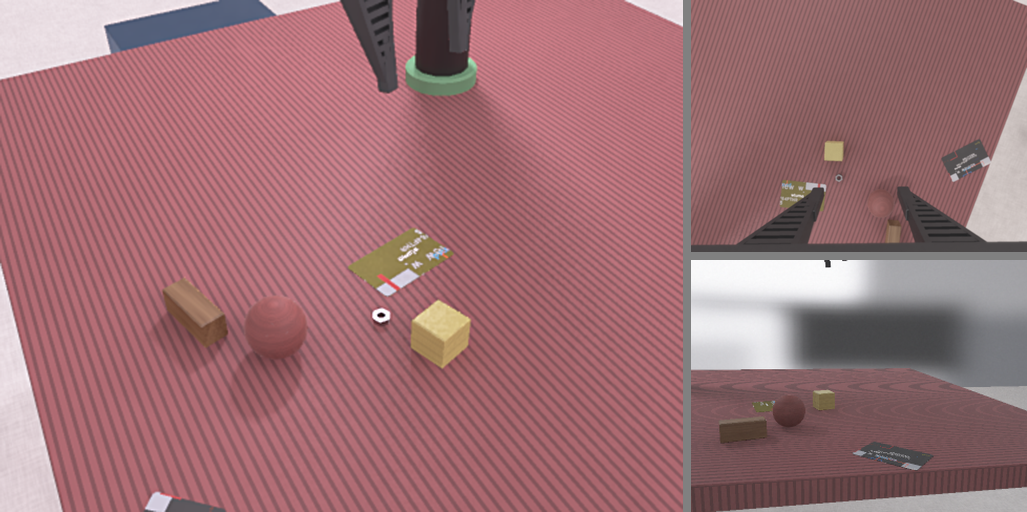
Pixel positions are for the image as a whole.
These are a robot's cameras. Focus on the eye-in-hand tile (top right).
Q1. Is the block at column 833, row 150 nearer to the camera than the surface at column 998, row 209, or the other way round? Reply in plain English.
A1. Between the surface at column 998, row 209 and the block at column 833, row 150, the one that comes first in depth is the block at column 833, row 150.

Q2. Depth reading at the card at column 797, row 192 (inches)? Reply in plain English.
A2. From where the picture was taken, the card at column 797, row 192 is about 16.6 in away.

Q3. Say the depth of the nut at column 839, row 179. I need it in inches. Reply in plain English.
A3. The nut at column 839, row 179 lies at roughly 16.5 in from the camera.

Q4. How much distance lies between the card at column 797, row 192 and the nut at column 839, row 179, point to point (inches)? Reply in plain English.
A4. distance from the card at column 797, row 192 to the nut at column 839, row 179 is roughly 3.4 in

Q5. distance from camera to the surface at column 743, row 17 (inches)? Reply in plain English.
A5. In camera coordinates, the surface at column 743, row 17 has a depth of 16.1 in.

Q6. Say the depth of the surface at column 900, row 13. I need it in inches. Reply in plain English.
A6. Measured from the camera, the surface at column 900, row 13 is 16.3 in away.

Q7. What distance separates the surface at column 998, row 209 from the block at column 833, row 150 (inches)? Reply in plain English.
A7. Going straight from the surface at column 998, row 209 to the block at column 833, row 150 covers 51.1 in.

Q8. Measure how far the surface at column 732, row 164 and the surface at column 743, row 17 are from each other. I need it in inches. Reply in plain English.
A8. The surface at column 743, row 17 lies at a distance from the surface at column 732, row 164 of about 11.1 in.

